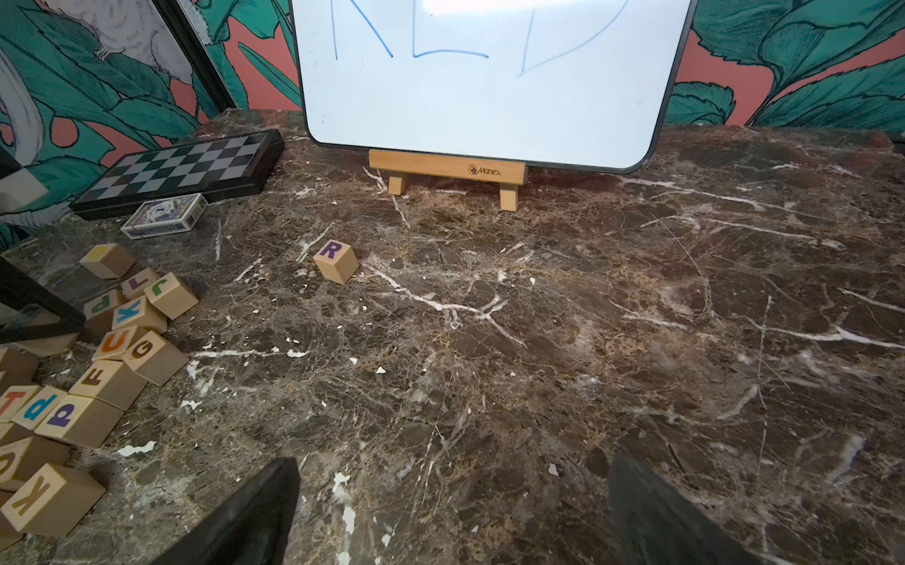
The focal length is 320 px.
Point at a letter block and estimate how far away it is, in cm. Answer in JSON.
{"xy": [337, 262], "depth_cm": 32.5}
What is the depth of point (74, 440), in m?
0.245
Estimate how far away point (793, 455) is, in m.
0.202
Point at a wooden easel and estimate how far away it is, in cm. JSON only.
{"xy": [403, 163], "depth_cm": 38.2}
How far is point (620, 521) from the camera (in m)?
0.085
